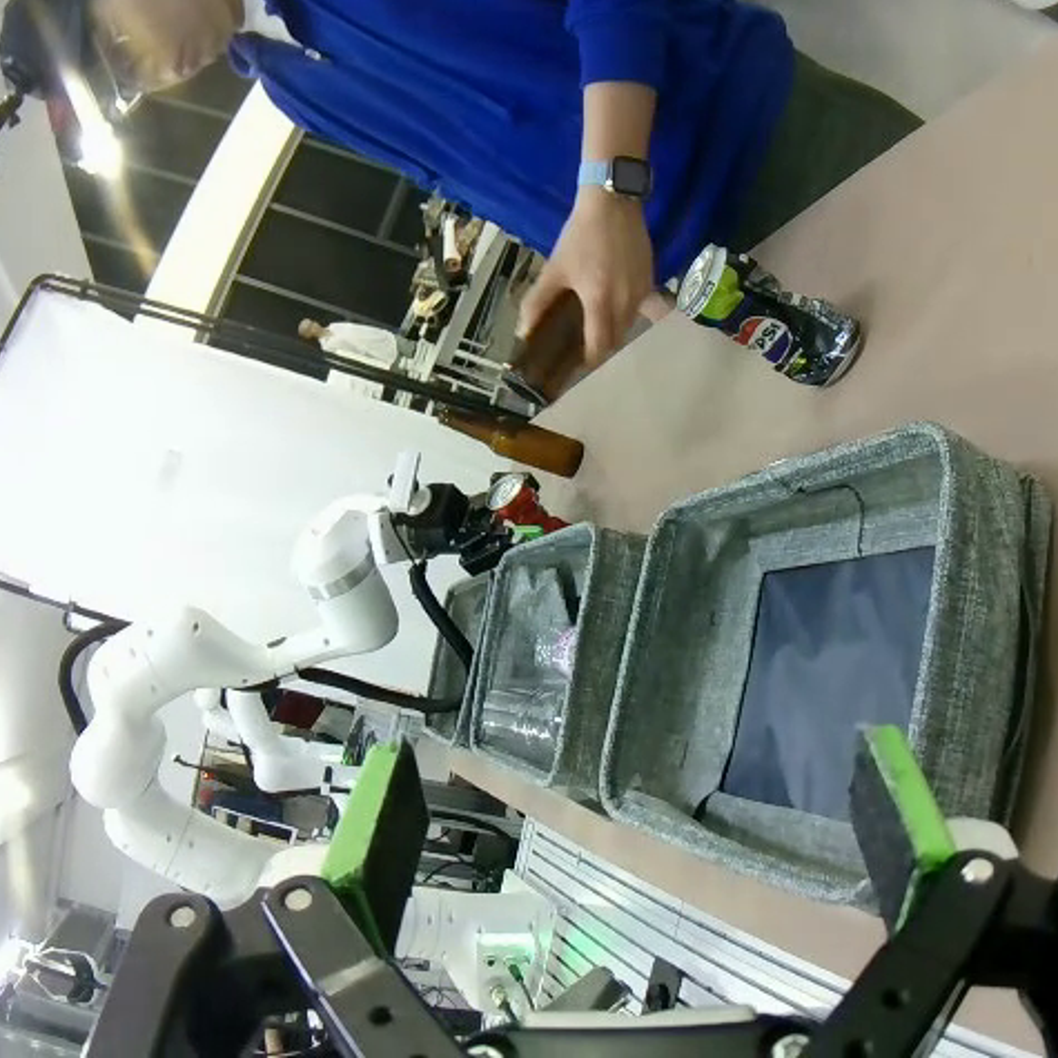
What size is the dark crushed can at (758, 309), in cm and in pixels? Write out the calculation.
Physical span ≈ 13.4 cm
Edges: (690, 268), (849, 366)
Span in the image = sqrt((849 - 690)^2 + (366 - 268)^2) = 187 px
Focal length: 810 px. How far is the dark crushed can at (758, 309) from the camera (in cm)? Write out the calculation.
Depth = focal length * physical span / span in the image = 810 * 13.4 / 187 = 58.0 cm
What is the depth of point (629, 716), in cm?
55.3
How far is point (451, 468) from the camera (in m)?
2.416
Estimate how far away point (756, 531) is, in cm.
57.0
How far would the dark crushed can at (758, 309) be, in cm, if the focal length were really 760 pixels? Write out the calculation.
Depth = focal length * physical span / span in the image = 760 * 13.4 / 187 = 54.5 cm
